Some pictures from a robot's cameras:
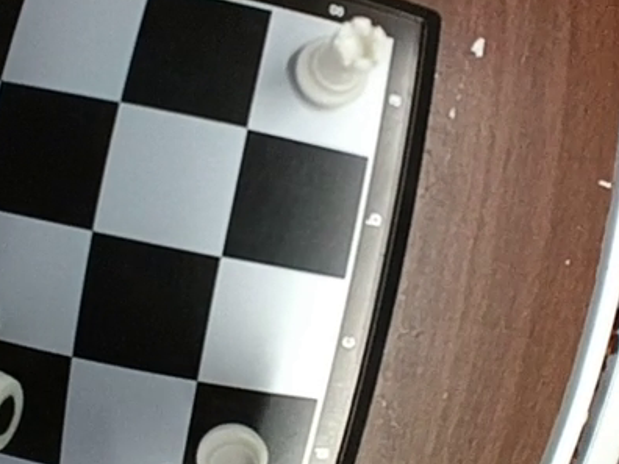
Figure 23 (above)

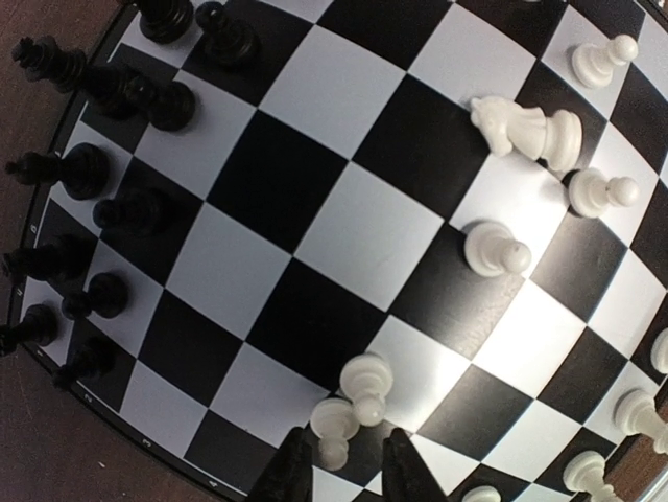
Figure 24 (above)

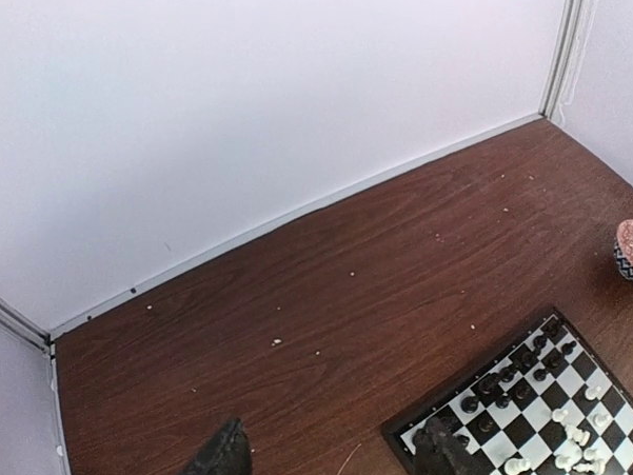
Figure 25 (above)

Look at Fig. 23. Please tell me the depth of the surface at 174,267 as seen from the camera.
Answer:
Roughly 12.2 cm.
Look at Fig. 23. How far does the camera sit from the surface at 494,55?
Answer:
Close to 15.8 cm.
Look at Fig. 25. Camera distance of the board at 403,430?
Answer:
Roughly 33.5 cm from the viewpoint.
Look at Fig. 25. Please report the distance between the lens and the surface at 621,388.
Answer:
The camera is 30.3 cm from the surface at 621,388.
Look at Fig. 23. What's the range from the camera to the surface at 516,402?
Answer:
Around 16.6 cm.
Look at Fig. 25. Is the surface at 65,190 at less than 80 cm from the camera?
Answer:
Yep.
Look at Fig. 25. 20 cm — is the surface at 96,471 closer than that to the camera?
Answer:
Nope.
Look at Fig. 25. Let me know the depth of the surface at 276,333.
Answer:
44.8 cm, roughly.
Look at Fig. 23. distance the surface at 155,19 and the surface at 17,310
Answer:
Around 7.9 cm, point to point.
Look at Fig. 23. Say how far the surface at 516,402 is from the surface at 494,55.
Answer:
11.6 cm or so.
